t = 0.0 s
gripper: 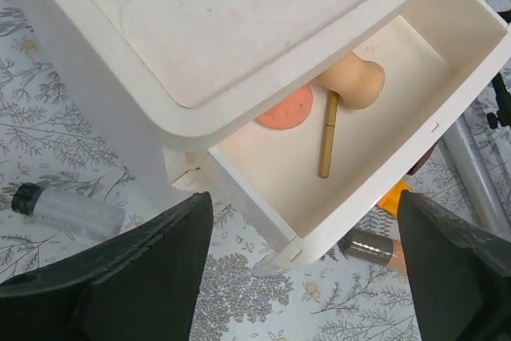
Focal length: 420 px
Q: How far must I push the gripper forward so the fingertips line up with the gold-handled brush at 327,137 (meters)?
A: 0.126
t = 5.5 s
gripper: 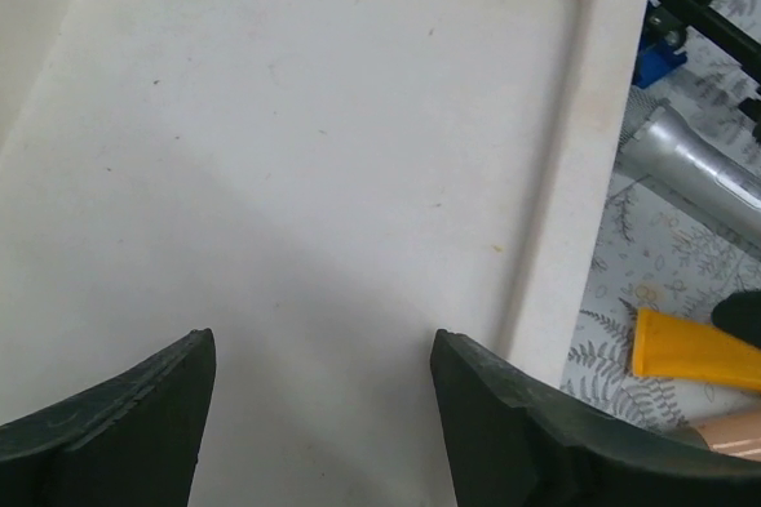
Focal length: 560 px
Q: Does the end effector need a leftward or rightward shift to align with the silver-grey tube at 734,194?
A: right
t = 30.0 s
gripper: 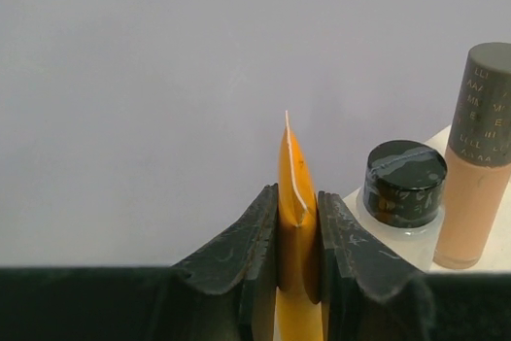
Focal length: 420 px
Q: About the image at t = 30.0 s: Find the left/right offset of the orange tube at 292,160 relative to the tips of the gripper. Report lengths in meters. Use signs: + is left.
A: +0.003
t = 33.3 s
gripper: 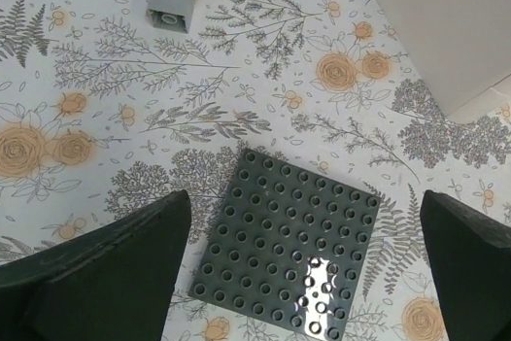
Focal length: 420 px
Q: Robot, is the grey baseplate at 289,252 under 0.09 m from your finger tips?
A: no
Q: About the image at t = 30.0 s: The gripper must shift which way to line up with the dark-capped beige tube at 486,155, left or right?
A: right
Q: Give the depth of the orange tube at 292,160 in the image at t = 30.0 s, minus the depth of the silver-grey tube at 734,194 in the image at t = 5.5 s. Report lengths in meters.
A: -0.232
